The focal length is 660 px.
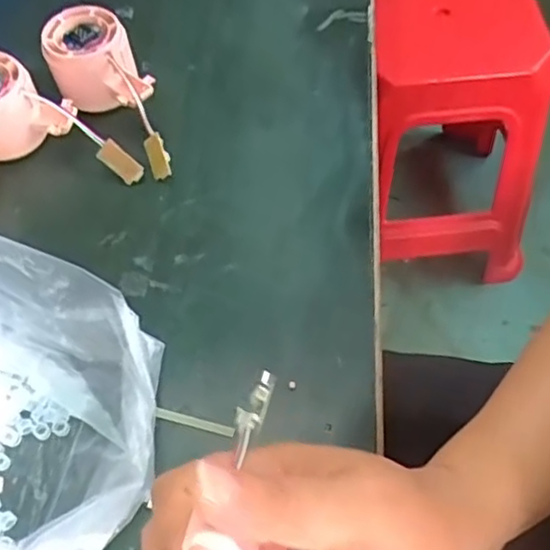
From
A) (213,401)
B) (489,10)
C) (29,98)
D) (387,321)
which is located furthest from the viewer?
(387,321)

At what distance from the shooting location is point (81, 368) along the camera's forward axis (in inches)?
15.27

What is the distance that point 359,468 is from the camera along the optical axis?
0.234 m

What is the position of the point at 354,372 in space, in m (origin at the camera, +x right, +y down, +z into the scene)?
(0.045, 0.056, 0.374)

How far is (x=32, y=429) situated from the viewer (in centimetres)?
37.3

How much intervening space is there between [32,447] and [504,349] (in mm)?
1035

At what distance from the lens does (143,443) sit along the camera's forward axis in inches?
13.81

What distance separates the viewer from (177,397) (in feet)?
1.243

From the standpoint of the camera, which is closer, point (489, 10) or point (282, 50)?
point (282, 50)

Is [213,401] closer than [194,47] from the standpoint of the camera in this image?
Yes

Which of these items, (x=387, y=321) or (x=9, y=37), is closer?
(x=9, y=37)

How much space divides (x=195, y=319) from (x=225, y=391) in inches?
1.98

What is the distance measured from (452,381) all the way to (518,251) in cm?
79.4

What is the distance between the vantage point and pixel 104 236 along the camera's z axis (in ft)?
1.454

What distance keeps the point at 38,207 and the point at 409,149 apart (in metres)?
1.114

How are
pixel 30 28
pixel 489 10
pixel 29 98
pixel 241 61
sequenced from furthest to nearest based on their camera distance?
1. pixel 489 10
2. pixel 30 28
3. pixel 241 61
4. pixel 29 98

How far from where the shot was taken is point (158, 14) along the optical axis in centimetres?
56.5

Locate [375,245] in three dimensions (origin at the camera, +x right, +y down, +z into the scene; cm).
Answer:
(6.6, -1.9, 43.3)

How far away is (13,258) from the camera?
1.185ft

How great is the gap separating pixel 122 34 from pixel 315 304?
0.806 ft

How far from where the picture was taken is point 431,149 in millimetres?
1462

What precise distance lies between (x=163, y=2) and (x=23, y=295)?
0.319 meters

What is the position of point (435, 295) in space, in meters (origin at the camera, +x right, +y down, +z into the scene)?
(0.311, 0.040, 1.269)
